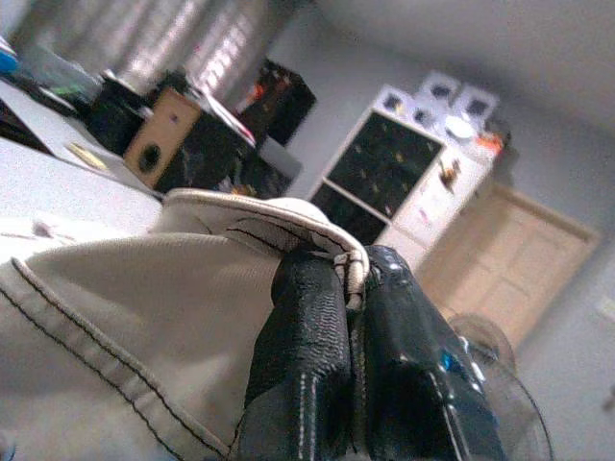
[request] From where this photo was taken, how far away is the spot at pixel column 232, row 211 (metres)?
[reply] The camera is separated from the spot at pixel column 232, row 211 by 0.101 metres.
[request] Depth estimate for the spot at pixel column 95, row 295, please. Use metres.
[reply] The z-distance from the camera to the spot at pixel column 95, row 295 is 0.104 metres.
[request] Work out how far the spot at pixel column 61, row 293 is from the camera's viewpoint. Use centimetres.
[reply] From the viewpoint of this photo, the spot at pixel column 61, row 293 is 10.1 centimetres away.
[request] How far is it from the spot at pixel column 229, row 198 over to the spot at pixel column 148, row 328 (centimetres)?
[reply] The 3D distance between the spot at pixel column 229, row 198 and the spot at pixel column 148, row 328 comes to 3.8 centimetres.
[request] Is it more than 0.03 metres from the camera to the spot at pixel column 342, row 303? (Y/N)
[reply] Y
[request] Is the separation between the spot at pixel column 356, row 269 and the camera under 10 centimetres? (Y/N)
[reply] Y
